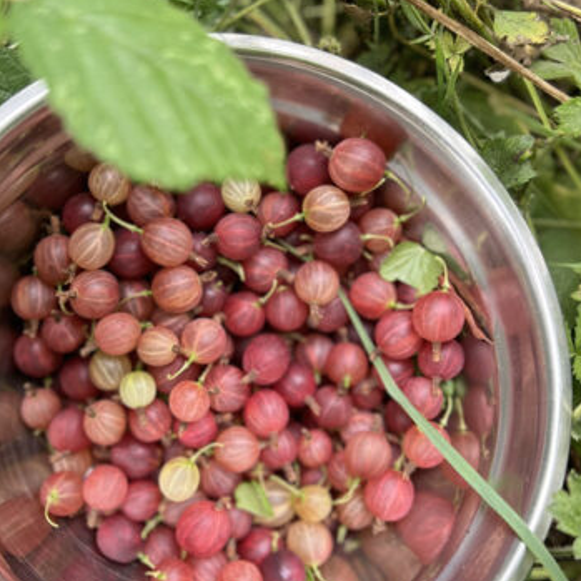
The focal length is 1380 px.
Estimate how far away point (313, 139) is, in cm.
41.4
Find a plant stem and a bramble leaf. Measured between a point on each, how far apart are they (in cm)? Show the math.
Plant stem: at (496, 506), depth ≈ 36.9 cm
Bramble leaf: at (147, 84), depth ≈ 28.0 cm
Offset in the image plane ≈ 13.3 cm
Depth offset = 36.9 - 28.0 = 8.9 cm
Total distance = √(offset in the image plane² + depth offset²) = √(13.3² + 8.9²) = 16.0 cm
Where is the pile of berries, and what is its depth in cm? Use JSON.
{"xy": [232, 372], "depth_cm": 40.8}
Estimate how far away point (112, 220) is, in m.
0.41
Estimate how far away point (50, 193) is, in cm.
40.4
